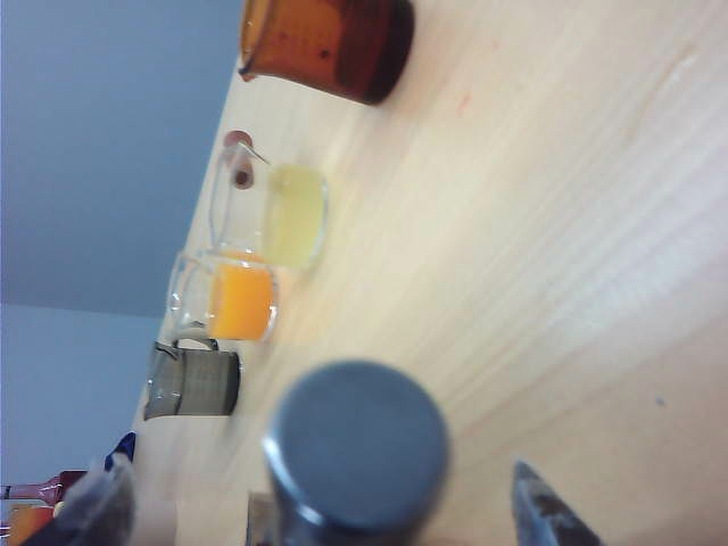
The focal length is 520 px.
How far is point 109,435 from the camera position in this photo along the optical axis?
7.646ft

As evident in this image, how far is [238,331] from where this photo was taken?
0.34 metres

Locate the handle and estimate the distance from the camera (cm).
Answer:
(360, 445), 5.1 cm

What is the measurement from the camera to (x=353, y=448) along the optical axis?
5.0cm

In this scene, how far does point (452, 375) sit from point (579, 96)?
0.09 meters

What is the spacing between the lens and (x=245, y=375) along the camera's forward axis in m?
0.39

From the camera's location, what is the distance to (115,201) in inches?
82.82

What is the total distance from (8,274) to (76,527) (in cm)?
275.4

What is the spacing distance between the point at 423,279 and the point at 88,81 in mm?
1856

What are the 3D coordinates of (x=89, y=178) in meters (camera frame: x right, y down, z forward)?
(-1.076, -0.357, 1.990)

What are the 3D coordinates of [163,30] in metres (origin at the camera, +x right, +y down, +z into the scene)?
(-0.626, -0.729, 1.570)

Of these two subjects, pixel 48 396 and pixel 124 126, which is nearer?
pixel 124 126

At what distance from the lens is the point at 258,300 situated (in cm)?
33.9

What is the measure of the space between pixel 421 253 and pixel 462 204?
0.090 ft

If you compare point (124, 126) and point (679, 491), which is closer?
point (679, 491)

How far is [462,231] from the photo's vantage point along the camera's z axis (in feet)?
0.56

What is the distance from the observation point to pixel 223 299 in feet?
1.09

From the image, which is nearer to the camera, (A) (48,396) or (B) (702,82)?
(B) (702,82)
